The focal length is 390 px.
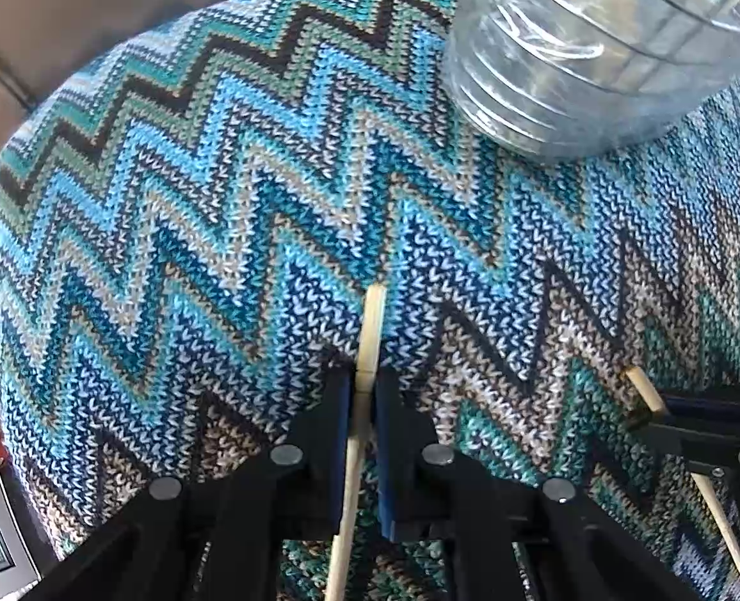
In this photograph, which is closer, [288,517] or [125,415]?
[288,517]

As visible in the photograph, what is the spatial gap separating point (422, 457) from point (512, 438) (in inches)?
2.97

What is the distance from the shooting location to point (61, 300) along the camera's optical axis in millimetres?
140

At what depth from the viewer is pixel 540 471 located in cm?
14.1

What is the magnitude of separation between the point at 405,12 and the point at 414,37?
0.023 meters

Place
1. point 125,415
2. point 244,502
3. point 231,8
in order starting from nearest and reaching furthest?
1. point 244,502
2. point 125,415
3. point 231,8

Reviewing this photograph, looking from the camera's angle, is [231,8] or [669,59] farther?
[231,8]

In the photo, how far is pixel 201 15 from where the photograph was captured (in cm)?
17.2

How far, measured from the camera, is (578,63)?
9.5 cm

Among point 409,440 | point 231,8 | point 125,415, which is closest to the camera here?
point 409,440

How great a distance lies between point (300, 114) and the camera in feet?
0.528

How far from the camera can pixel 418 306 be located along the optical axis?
0.150 m

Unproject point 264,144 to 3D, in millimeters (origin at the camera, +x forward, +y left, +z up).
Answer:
(158, 46, 68)

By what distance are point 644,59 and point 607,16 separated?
21mm

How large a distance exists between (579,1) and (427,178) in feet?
0.320

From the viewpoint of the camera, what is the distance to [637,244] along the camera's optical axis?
0.158m

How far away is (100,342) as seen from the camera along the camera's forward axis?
0.139 metres

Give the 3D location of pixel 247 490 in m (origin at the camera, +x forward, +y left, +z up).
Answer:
(0.072, 0.025, -0.039)

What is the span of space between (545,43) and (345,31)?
0.119 meters

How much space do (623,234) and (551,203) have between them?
42 millimetres

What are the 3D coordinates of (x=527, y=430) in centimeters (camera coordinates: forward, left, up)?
(14.3, -6.3, -5.3)

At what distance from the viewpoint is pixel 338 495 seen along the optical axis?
0.077m

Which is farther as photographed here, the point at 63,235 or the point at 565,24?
the point at 63,235
